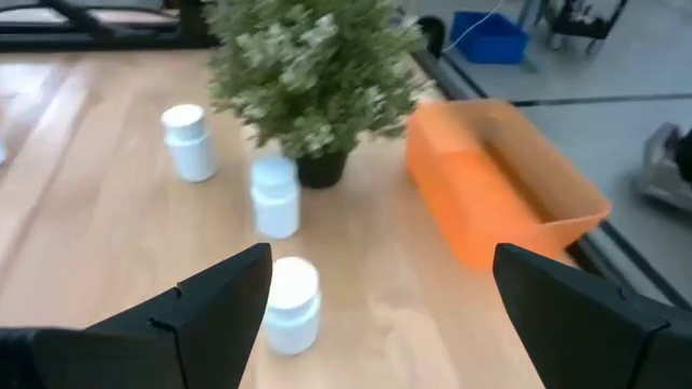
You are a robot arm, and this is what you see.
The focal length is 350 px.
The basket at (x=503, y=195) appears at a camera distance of 390mm.
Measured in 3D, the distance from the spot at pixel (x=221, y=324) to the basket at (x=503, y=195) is 375mm.
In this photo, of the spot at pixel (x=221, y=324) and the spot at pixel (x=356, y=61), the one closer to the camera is the spot at pixel (x=221, y=324).
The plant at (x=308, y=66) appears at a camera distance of 228mm.
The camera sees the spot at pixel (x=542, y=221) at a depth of 361mm.
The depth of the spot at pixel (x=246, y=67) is 257mm.
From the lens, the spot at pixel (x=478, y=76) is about 2430mm away.
